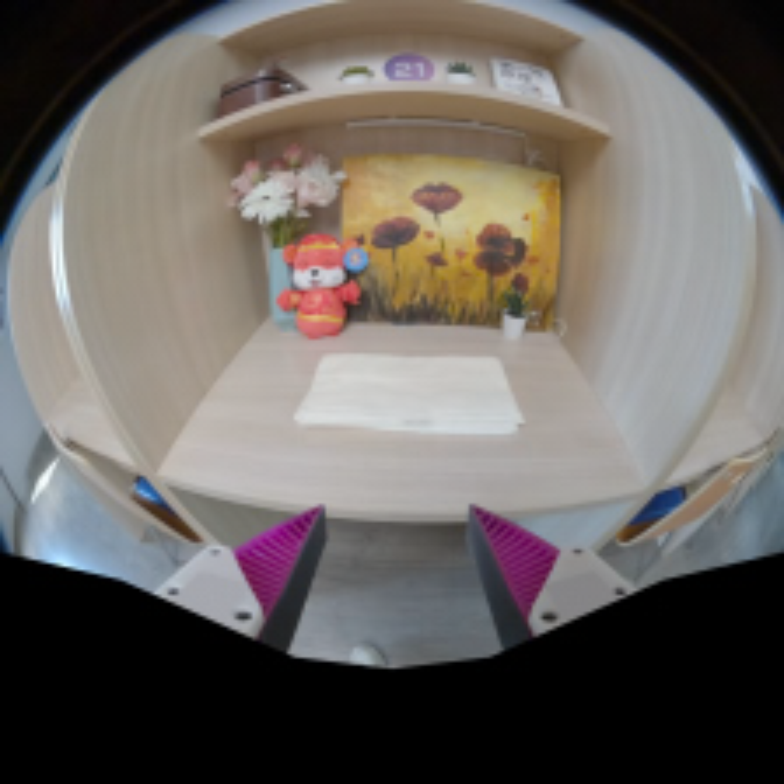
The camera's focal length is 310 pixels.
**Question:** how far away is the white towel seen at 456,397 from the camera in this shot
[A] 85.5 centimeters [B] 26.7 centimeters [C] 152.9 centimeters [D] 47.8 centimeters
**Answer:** D

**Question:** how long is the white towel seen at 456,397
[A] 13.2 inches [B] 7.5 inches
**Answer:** A

